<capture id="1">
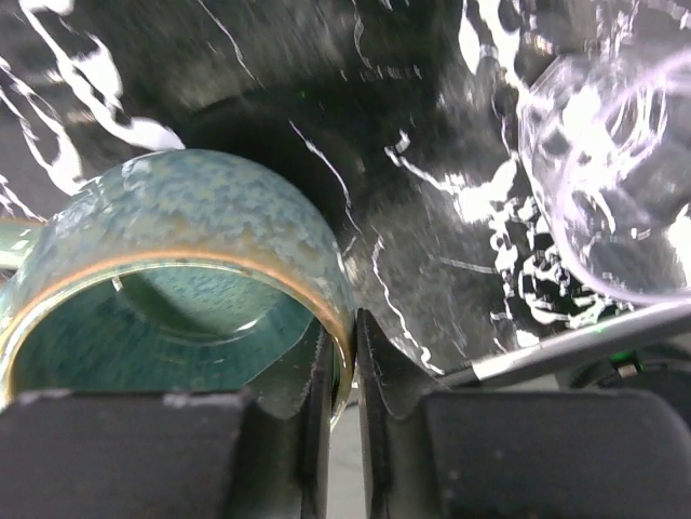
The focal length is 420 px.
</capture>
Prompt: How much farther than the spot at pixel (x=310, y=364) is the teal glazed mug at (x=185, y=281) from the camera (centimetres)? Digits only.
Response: 7

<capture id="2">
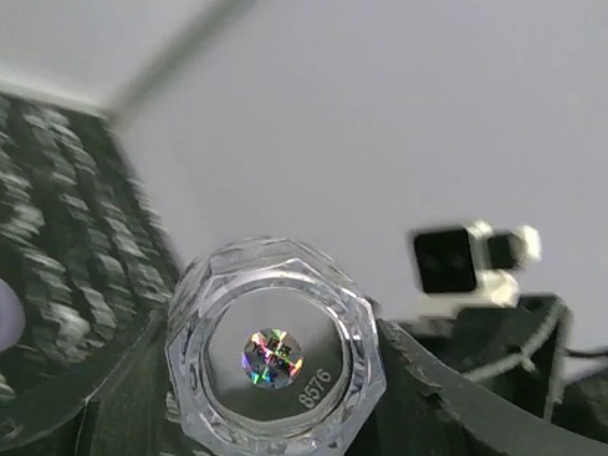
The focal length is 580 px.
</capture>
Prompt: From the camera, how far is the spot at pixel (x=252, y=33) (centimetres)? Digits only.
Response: 92

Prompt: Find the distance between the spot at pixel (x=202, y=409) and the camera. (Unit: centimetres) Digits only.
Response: 13

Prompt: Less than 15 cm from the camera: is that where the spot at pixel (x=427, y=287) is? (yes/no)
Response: No.

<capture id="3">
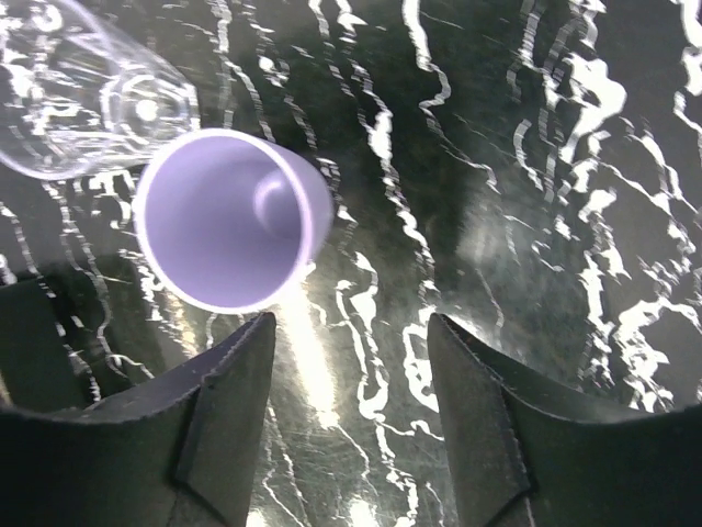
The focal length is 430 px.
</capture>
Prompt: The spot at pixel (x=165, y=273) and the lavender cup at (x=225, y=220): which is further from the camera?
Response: lavender cup at (x=225, y=220)

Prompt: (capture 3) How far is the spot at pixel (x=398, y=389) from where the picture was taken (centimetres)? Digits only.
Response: 30

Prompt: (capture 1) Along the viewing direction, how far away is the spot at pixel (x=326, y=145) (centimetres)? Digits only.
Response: 17

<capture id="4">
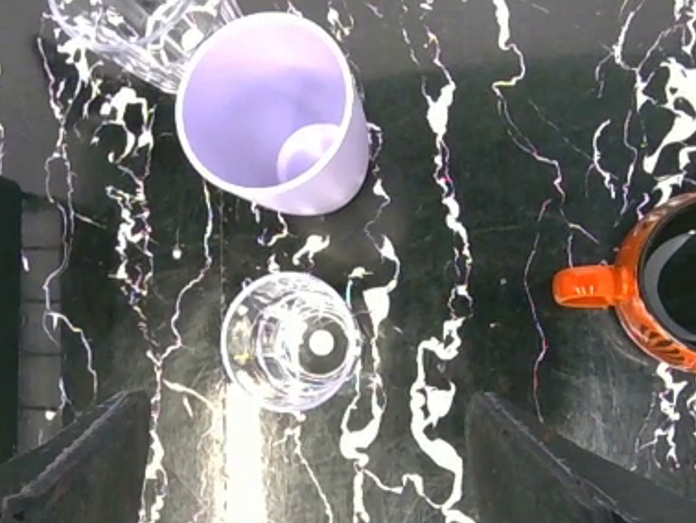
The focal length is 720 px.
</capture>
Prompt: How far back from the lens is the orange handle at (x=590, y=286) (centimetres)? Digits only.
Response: 32

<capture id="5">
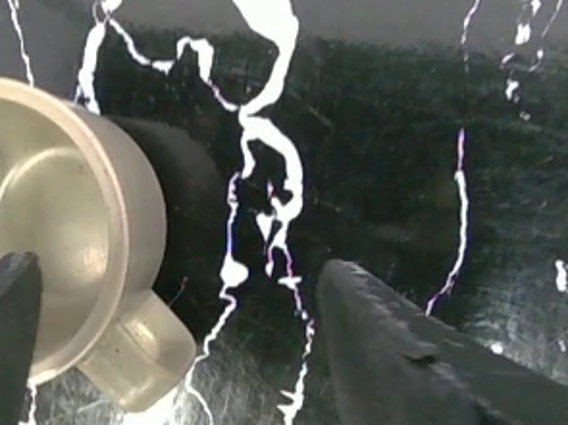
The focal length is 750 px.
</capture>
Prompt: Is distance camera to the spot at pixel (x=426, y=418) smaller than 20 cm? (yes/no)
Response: Yes.

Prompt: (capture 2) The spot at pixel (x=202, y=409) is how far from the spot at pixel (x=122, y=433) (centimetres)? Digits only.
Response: 4

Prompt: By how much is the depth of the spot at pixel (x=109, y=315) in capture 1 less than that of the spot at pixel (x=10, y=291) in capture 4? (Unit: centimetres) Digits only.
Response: 26

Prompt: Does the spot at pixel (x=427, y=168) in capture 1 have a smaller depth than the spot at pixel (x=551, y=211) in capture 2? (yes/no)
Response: Yes.

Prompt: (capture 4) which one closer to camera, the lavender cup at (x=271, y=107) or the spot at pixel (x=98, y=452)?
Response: spot at pixel (x=98, y=452)

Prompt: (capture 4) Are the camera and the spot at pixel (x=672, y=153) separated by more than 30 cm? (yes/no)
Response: Yes.

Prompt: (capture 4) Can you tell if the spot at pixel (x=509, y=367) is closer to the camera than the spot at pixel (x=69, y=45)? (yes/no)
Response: Yes.

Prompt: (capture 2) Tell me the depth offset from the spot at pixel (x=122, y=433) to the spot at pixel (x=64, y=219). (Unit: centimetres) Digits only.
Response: 65

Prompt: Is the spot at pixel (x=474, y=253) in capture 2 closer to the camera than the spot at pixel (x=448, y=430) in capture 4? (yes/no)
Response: Yes.

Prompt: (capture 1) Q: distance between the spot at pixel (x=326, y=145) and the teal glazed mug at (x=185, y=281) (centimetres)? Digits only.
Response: 8

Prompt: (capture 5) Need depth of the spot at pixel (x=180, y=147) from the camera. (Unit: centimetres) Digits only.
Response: 20

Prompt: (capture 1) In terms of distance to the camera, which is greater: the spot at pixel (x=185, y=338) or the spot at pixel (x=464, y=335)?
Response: spot at pixel (x=464, y=335)

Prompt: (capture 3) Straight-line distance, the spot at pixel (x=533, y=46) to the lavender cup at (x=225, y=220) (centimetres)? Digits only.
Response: 20

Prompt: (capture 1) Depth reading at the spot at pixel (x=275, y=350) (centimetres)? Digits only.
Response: 17

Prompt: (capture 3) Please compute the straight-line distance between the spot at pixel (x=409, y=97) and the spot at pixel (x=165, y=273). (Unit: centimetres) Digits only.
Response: 17

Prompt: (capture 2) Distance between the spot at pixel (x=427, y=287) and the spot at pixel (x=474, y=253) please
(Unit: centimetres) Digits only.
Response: 4

